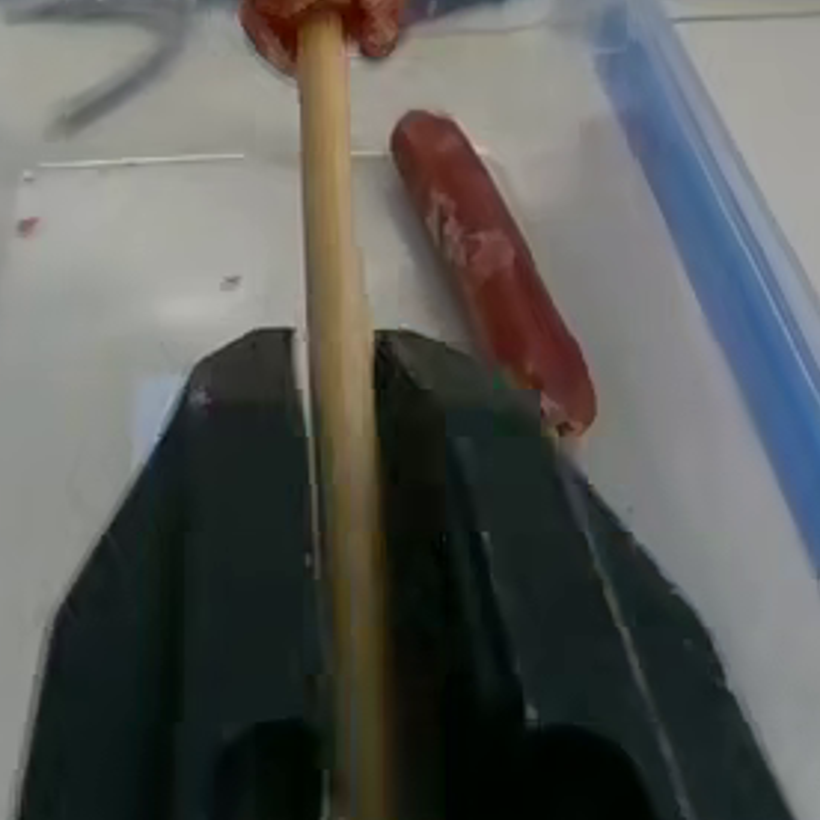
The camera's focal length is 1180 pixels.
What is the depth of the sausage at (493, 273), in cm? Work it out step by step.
Actual size: about 1.5 cm
Edges: (456, 293), (530, 255)
Size in pixels = sqrt((530 - 456)^2 + (293 - 255)^2) = 83 px
Distance = focal length * actual size / size in pixels = 1180 * 1.5 / 83 = 21.3 cm
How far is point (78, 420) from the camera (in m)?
0.210
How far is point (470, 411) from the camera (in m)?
0.077
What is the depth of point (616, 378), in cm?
21.1
